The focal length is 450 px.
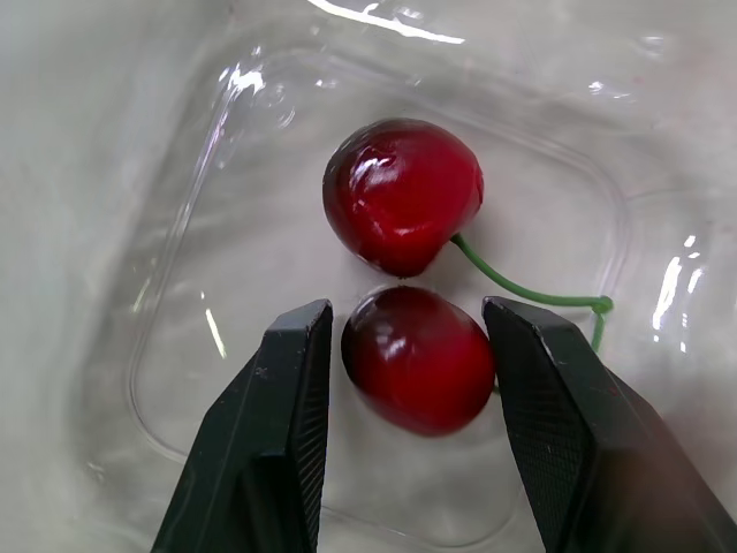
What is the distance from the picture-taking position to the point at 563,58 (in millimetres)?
104

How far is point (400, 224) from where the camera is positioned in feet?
0.27

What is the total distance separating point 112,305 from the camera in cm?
10.4

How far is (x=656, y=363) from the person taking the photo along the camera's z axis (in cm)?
10.1

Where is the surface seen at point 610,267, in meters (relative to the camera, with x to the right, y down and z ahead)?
(0.057, -0.002, 0.105)

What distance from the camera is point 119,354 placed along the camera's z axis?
10.4cm

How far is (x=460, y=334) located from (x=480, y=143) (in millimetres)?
49

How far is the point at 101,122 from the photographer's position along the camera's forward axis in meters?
0.10

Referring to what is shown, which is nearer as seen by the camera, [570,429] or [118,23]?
[570,429]

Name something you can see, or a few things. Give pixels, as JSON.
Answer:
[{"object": "green stem", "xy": [530, 294]}]

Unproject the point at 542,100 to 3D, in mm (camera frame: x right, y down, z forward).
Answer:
(41, -41, 105)

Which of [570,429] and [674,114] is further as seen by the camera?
[674,114]

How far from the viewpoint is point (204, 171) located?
106 mm

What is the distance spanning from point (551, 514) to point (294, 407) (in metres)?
0.04

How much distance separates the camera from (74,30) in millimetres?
105

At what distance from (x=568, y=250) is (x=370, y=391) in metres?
0.06
